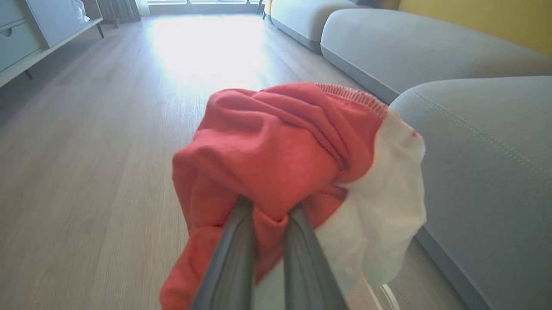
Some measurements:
Please report the distance between the lens and pixel (112, 17). Measure in millimetres. Just the number.
2282
Please report the distance between the lens and pixel (388, 72). Measure in millimetres. Just the number.
1012
Please report the distance between the lens and pixel (498, 293). Measure in millimetres. Just the number.
327
Please report the distance between the lens and pixel (98, 273). Measure in millimetres. Just the number.
472
Please report the distance between the lens and pixel (446, 123). Measure in millimetres. Just the number.
409
Please report the distance between the lens and pixel (95, 218). Measure in millimetres. Just the number.
577
what depth is pixel (329, 51) at
Measure in millimetres. Just the number.
1467
